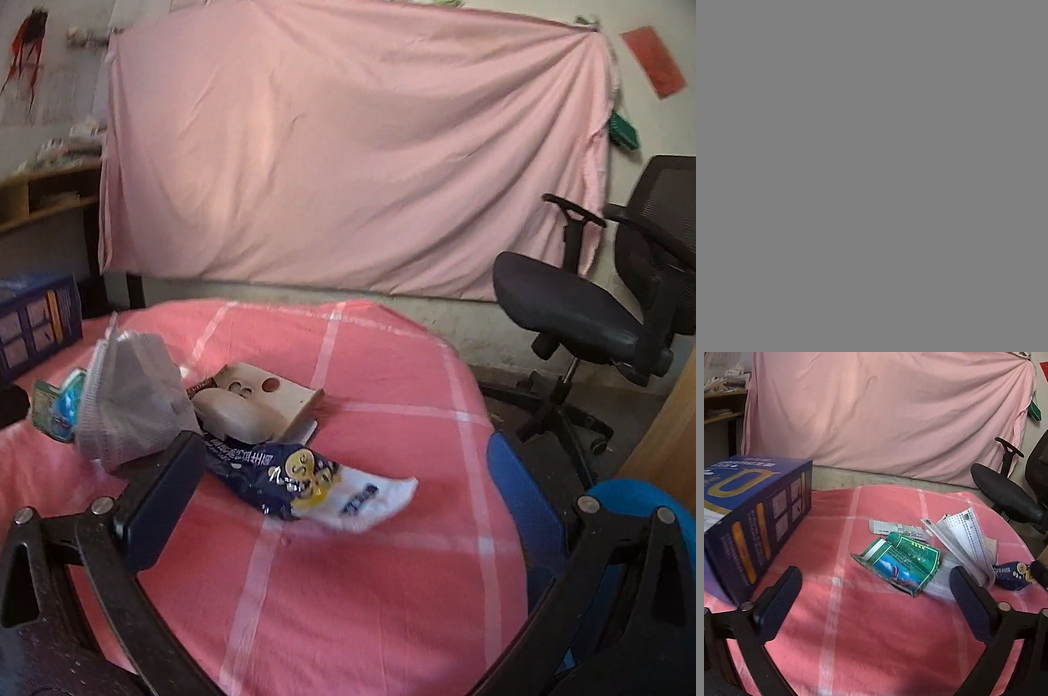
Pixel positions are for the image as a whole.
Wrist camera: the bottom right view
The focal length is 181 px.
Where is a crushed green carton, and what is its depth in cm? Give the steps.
Position in the image: (903, 562)
Endpoints: (870, 544), (933, 576)
Span in the image = sqrt((933 - 870)**2 + (576 - 544)**2) = 71 px
Physical span ~ 6.9 cm
Distance = focal length * physical span / span in the image = 181 * 6.9 / 71 = 17.6 cm
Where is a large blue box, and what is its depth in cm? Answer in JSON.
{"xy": [727, 513], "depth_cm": 8.3}
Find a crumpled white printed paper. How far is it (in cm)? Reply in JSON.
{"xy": [964, 536], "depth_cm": 14.7}
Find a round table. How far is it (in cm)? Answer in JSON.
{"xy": [843, 642], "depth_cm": 10.6}
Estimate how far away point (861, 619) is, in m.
0.124
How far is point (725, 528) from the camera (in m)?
0.083
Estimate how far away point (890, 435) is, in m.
1.007
